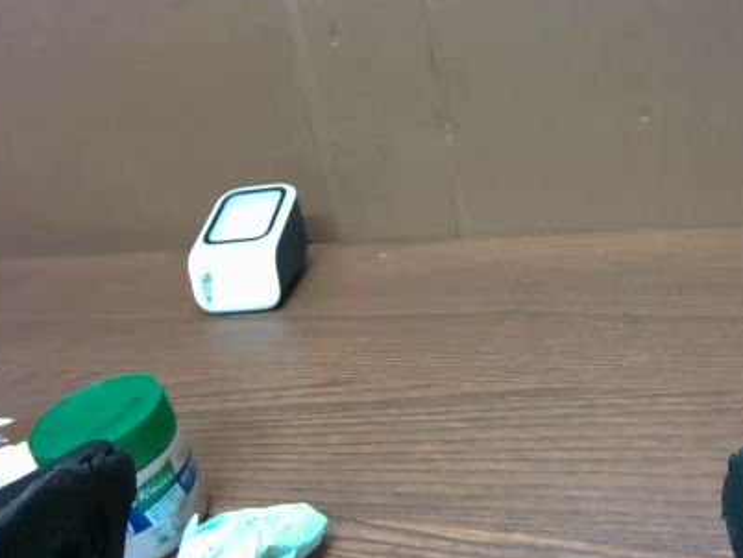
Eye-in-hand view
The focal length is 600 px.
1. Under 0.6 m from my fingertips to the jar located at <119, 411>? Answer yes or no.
yes
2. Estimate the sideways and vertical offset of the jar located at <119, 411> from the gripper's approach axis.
left: 0.169 m / down: 0.133 m
